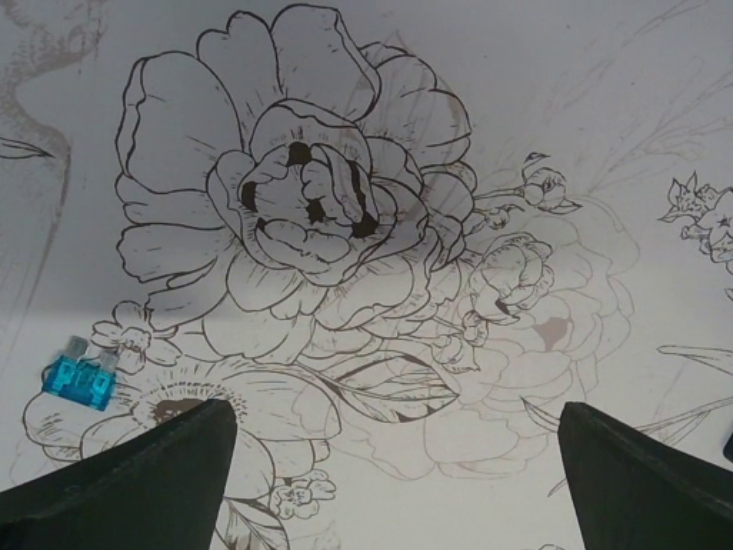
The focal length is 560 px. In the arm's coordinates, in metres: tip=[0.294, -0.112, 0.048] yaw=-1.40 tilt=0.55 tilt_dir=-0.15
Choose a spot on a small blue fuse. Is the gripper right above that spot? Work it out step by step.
Small blue fuse: at (85, 382)
Going straight down, the gripper lands at: (359, 352)
Error right in the picture ≈ -0.087 m
Error up in the picture ≈ -0.002 m
Picture right, in the arm's axes = (cos(yaw), sin(yaw)) = (cos(-1.40), sin(-1.40)) = (0.170, -0.985)
Picture up, in the arm's axes = (-sin(yaw), cos(yaw)) = (0.985, 0.170)
Move = error right × picture right + error up × picture up = -0.087 × (0.170, -0.985) + (-0.002) × (0.985, 0.170) = (-0.017, 0.085) m
New position = tip + move = (0.294, -0.112) + (-0.017, 0.085) = (0.277, -0.027) m
Distance to move = √((-0.017)² + 0.085²) = 0.087 m
Lined up (within 0.02 m)? 0.087 ≥ 0.02, so no
